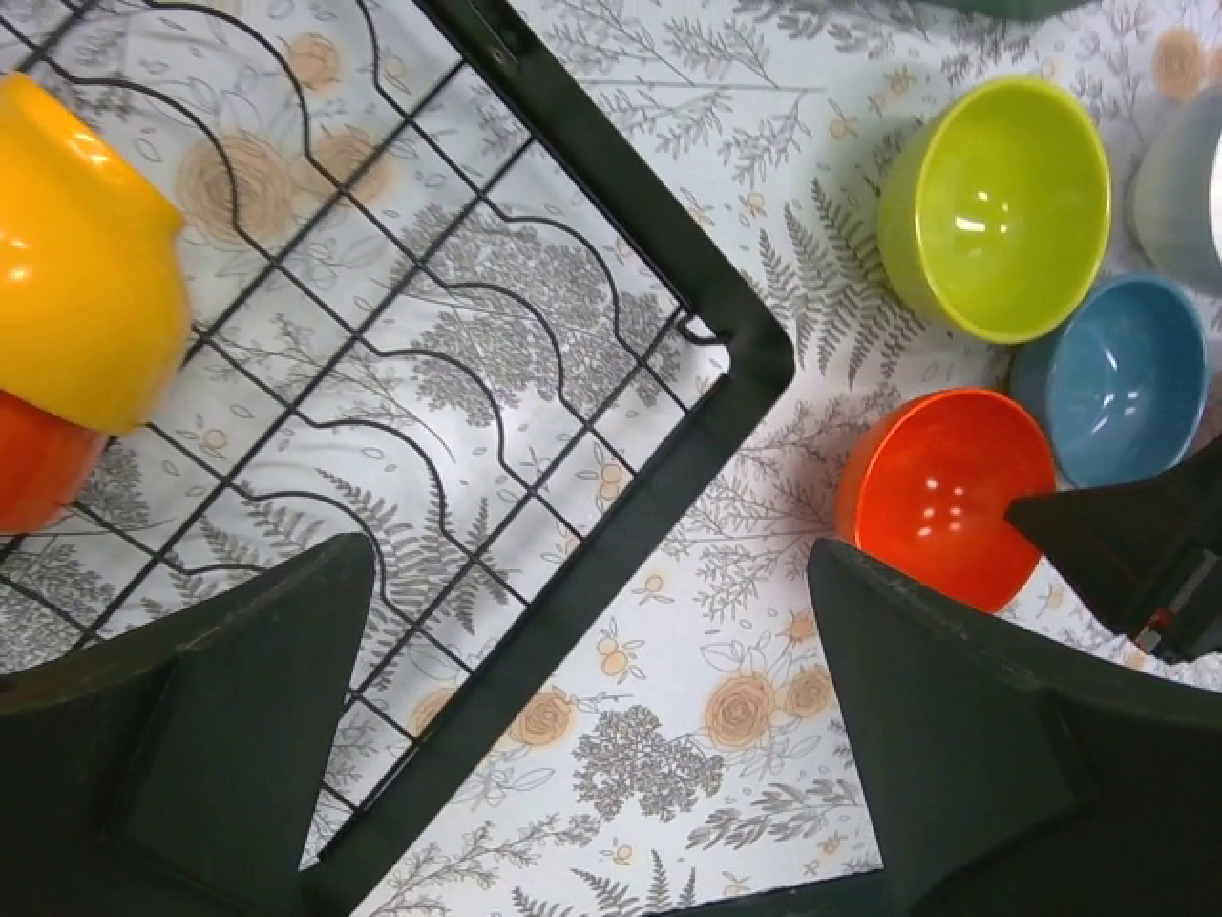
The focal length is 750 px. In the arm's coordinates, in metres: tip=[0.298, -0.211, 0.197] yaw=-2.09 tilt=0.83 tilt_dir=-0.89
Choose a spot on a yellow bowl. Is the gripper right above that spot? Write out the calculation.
Yellow bowl: at (96, 310)
Going straight down, the gripper lands at: (438, 462)
Gap right in the image ≈ -0.100 m
Gap up in the image ≈ 0.051 m
Image right, in the arm's axes = (cos(yaw), sin(yaw)) = (cos(-2.09), sin(-2.09)) = (-0.496, -0.868)
Image up, in the arm's axes = (-sin(yaw), cos(yaw)) = (0.868, -0.496)
Move = gap right * image right + gap up * image up = -0.100 * (-0.496, -0.868) + 0.051 * (0.868, -0.496) = (0.094, 0.062) m
Goal = tip + move = (0.298, -0.211) + (0.094, 0.062) = (0.392, -0.149) m
Length of the move = sqrt(0.094^2 + 0.062^2) = 0.113 m
Lined up (within 0.02 m)? 0.113 >= 0.02, so no
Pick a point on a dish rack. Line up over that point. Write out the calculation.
Dish rack: at (608, 405)
Going straight down, the gripper lands at: (438, 462)
Gap right in the image ≈ 0.066 m
Gap up in the image ≈ 0.024 m
Image right, in the arm's axes = (cos(yaw), sin(yaw)) = (cos(-2.09), sin(-2.09)) = (-0.496, -0.868)
Image up, in the arm's axes = (-sin(yaw), cos(yaw)) = (0.868, -0.496)
Move = gap right * image right + gap up * image up = 0.066 * (-0.496, -0.868) + 0.024 * (0.868, -0.496) = (-0.012, -0.069) m
Goal = tip + move = (0.298, -0.211) + (-0.012, -0.069) = (0.286, -0.280) m
Length of the move = sqrt((-0.012)^2 + (-0.069)^2) = 0.070 m
Lined up before the move (within 0.02 m)? 0.070 >= 0.02, so no
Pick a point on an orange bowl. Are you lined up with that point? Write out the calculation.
Orange bowl: at (936, 472)
Going straight down, the gripper lands at: (438, 462)
Gap right in the image ≈ 0.241 m
Gap up in the image ≈ -0.011 m
Image right, in the arm's axes = (cos(yaw), sin(yaw)) = (cos(-2.09), sin(-2.09)) = (-0.496, -0.868)
Image up, in the arm's axes = (-sin(yaw), cos(yaw)) = (0.868, -0.496)
Move = gap right * image right + gap up * image up = 0.241 * (-0.496, -0.868) + (-0.011) * (0.868, -0.496) = (-0.129, -0.204) m
Goal = tip + move = (0.298, -0.211) + (-0.129, -0.204) = (0.169, -0.415) m
Length of the move = sqrt((-0.129)^2 + (-0.204)^2) = 0.241 m
Lined up (within 0.02 m)? 0.241 >= 0.02, so no
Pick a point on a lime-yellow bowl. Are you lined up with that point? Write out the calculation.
Lime-yellow bowl: at (995, 209)
Going straight down, the gripper lands at: (438, 462)
Gap right in the image ≈ 0.262 m
Gap up in the image ≈ 0.118 m
Image right, in the arm's axes = (cos(yaw), sin(yaw)) = (cos(-2.09), sin(-2.09)) = (-0.496, -0.868)
Image up, in the arm's axes = (-sin(yaw), cos(yaw)) = (0.868, -0.496)
Move = gap right * image right + gap up * image up = 0.262 * (-0.496, -0.868) + 0.118 * (0.868, -0.496) = (-0.028, -0.286) m
Goal = tip + move = (0.298, -0.211) + (-0.028, -0.286) = (0.270, -0.497) m
Length of the move = sqrt((-0.028)^2 + (-0.286)^2) = 0.287 m
Lined up (within 0.02 m)? 0.287 >= 0.02, so no
